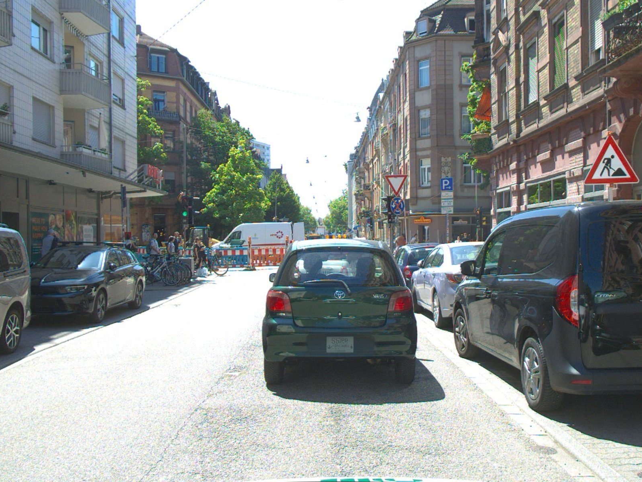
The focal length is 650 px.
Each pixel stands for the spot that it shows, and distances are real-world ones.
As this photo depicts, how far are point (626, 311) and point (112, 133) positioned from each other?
86.7 ft

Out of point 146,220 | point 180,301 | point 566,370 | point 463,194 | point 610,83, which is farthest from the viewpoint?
point 146,220

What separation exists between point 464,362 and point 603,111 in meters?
9.48

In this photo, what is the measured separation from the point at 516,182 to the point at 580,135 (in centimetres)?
554

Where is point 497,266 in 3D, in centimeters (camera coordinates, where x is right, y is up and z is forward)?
(202, -28, 735)

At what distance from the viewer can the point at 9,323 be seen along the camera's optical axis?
9.32m

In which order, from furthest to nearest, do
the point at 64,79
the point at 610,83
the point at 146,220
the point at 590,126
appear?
the point at 146,220
the point at 64,79
the point at 590,126
the point at 610,83

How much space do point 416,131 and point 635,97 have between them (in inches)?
1434

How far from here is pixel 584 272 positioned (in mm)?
5640

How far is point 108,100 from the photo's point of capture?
82.4 feet

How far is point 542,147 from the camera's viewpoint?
19703 millimetres

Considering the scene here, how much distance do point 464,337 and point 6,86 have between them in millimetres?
16457

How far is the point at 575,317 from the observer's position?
5564 mm

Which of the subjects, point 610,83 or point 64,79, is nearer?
point 610,83

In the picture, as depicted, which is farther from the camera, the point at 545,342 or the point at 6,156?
the point at 6,156

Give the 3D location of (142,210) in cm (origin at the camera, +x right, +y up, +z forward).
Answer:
(-1622, 264, 5925)

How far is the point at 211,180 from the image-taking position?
203ft

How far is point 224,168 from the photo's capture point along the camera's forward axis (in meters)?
52.9

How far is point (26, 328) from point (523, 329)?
742 cm

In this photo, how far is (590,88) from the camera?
15989 mm

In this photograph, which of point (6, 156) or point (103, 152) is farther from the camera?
point (103, 152)

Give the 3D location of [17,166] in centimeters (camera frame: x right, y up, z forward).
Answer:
(-869, 204, 1876)

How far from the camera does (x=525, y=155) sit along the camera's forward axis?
21.4m
